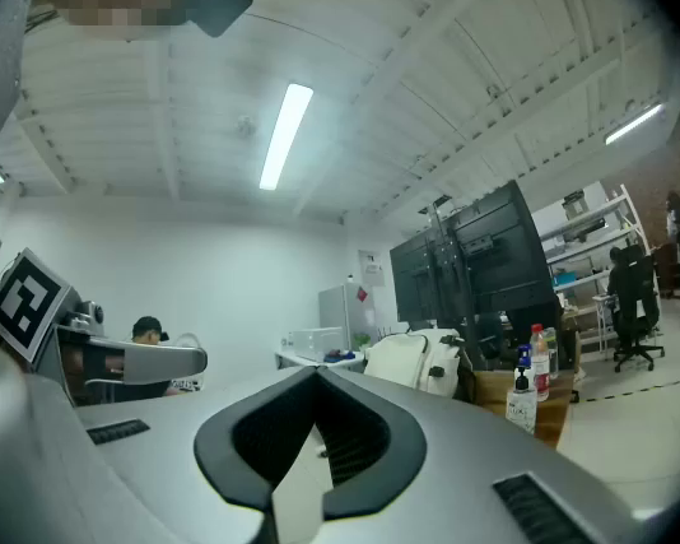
Find the distance between the surface at (175, 205) and the camera. 2.05m
Please tell me the depth of the surface at (256, 344) as seen from the camera. 2.16m
Give me the depth of the surface at (242, 196). 2.61m
